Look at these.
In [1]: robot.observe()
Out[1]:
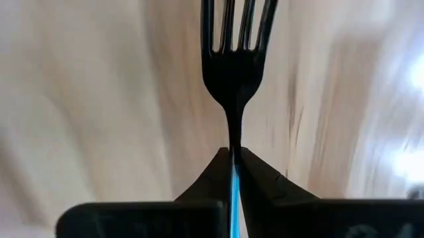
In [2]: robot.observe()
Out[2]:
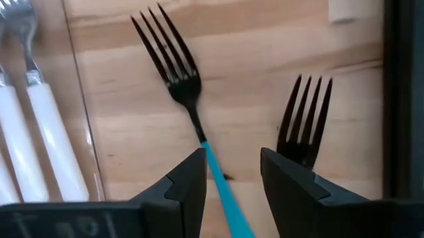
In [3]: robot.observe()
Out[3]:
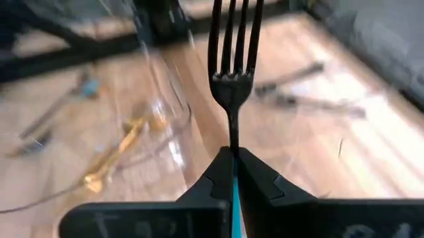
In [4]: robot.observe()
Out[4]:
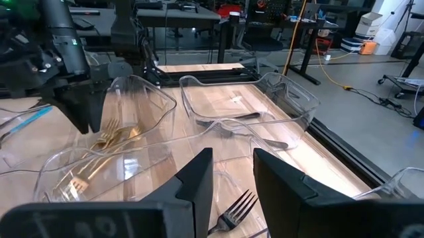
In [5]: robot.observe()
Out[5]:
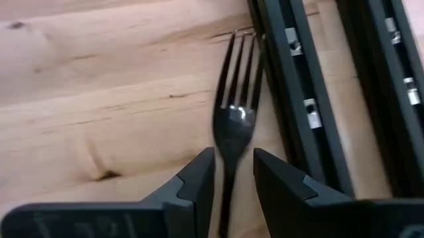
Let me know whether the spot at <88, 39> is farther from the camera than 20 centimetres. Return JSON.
{"estimate": false}

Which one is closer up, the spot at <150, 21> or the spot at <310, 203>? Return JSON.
{"estimate": "spot at <310, 203>"}

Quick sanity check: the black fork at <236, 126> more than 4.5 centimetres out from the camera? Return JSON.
{"estimate": true}

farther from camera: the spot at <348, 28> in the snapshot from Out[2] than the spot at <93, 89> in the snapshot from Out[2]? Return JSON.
{"estimate": false}

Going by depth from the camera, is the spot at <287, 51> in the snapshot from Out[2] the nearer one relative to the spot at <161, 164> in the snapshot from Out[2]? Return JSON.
{"estimate": true}

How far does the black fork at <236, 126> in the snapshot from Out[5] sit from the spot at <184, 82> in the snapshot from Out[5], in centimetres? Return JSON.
{"estimate_cm": 3.5}

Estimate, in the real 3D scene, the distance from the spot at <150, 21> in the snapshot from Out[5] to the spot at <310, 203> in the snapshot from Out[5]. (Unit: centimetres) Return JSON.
{"estimate_cm": 11.4}

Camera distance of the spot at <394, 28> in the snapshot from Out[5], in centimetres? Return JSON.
{"estimate_cm": 10.9}

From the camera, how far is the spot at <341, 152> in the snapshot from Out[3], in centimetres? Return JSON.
{"estimate_cm": 32.3}

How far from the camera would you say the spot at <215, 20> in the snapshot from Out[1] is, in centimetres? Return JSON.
{"estimate_cm": 10.3}

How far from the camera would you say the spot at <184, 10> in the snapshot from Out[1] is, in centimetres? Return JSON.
{"estimate_cm": 10.1}

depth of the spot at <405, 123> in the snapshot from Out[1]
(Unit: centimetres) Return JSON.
{"estimate_cm": 14.4}

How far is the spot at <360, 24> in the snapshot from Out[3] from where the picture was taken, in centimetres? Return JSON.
{"estimate_cm": 43.2}

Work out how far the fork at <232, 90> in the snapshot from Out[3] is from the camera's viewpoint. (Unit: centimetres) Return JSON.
{"estimate_cm": 10.6}

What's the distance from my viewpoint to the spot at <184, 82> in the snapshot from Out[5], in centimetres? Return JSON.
{"estimate_cm": 11.4}

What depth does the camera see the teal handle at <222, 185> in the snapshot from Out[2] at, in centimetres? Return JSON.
{"estimate_cm": 13.4}

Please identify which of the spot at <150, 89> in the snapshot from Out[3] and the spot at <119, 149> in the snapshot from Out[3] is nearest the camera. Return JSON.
{"estimate": "spot at <119, 149> in the snapshot from Out[3]"}

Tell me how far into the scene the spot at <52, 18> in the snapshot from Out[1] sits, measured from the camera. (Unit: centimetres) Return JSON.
{"estimate_cm": 9.7}

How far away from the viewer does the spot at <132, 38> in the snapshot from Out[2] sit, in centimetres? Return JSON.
{"estimate_cm": 13.3}

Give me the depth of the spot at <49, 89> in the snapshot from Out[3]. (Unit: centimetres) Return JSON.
{"estimate_cm": 43.8}

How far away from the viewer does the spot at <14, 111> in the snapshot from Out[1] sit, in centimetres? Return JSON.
{"estimate_cm": 11.3}

